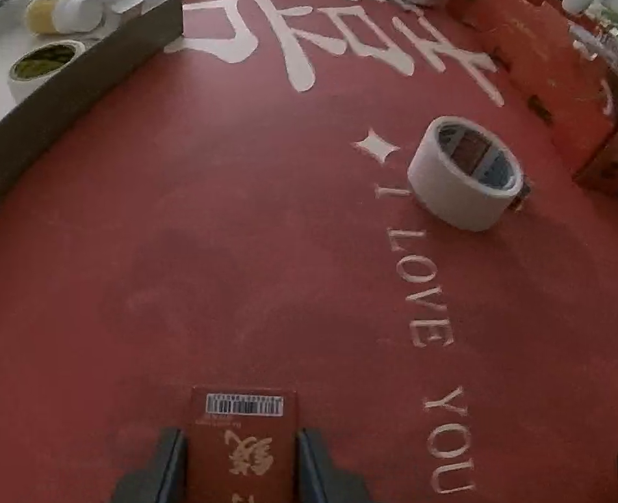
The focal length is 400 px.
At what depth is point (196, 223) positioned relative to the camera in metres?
0.164

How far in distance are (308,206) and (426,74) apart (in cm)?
17.9

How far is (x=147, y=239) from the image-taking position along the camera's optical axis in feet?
0.511

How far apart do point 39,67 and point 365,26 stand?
0.254m

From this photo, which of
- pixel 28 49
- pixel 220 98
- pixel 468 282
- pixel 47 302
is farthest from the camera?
pixel 28 49

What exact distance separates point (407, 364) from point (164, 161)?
0.141 m

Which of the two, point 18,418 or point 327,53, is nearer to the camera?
point 18,418

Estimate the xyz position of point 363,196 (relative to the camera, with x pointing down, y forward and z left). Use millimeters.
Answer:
(-26, 188, -26)

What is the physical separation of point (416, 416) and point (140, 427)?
100 millimetres

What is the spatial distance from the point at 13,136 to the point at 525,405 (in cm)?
26.5

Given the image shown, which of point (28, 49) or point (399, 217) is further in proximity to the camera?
point (28, 49)

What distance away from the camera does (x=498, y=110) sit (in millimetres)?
274

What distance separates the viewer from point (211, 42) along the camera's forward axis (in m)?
0.254

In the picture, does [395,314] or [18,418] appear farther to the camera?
[395,314]

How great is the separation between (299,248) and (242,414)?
0.253ft

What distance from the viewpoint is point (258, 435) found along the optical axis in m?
0.103

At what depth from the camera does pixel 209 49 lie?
0.247m

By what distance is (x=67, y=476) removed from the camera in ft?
0.329

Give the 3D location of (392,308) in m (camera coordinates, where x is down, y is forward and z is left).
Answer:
(0.022, 0.158, -0.034)

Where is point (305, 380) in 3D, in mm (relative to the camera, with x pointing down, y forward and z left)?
(45, 135, 1)

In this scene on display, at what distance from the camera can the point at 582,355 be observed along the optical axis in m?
0.168

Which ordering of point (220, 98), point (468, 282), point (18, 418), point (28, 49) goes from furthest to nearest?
point (28, 49) → point (220, 98) → point (468, 282) → point (18, 418)

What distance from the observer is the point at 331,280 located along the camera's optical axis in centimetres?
16.0
